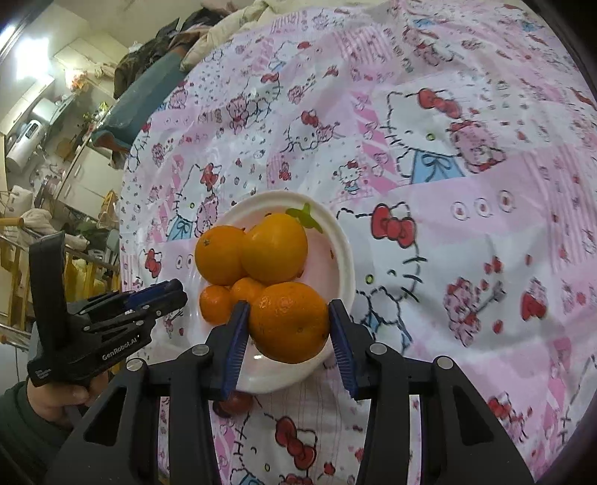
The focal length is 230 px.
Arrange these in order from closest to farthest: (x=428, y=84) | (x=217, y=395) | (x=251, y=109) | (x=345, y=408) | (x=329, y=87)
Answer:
(x=217, y=395)
(x=345, y=408)
(x=428, y=84)
(x=329, y=87)
(x=251, y=109)

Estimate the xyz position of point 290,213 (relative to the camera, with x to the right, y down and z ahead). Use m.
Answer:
(0.002, -0.033, 0.223)

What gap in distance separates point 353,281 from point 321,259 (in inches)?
1.77

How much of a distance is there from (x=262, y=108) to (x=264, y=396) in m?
0.385

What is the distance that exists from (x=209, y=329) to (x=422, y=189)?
25.2 cm

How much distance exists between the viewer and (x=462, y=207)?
0.458 ft

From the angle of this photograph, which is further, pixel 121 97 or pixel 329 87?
pixel 121 97

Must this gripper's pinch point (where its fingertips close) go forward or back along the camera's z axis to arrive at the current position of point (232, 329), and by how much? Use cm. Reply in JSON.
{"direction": "back", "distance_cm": 3.7}

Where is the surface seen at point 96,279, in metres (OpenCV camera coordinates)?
(-1.603, 0.260, 1.401)

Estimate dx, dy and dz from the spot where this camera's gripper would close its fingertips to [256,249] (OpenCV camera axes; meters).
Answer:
(-0.028, -0.036, 0.061)

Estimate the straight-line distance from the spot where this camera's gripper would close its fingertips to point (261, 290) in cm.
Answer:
6.7

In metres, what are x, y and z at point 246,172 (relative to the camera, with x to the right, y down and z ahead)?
(-0.054, -0.096, 0.277)

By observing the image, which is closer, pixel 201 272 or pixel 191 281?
pixel 201 272

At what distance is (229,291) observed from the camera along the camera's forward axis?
22.1 centimetres

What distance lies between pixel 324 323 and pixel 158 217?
0.336 metres

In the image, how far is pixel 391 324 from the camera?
149mm

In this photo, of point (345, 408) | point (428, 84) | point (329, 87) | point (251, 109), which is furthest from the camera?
point (251, 109)

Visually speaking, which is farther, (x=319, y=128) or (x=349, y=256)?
(x=319, y=128)

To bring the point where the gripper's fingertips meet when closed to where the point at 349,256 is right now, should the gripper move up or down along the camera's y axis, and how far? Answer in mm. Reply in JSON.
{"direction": "up", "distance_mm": 31}

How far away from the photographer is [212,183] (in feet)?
0.998

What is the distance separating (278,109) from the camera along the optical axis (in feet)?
0.969

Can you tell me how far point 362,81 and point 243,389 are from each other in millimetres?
379

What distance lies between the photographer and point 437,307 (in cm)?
13.5

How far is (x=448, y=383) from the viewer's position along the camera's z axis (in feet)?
0.173

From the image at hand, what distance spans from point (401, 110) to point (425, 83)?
5.9 centimetres

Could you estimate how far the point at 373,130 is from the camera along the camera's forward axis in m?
0.212

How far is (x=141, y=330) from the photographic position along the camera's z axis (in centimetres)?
13.7
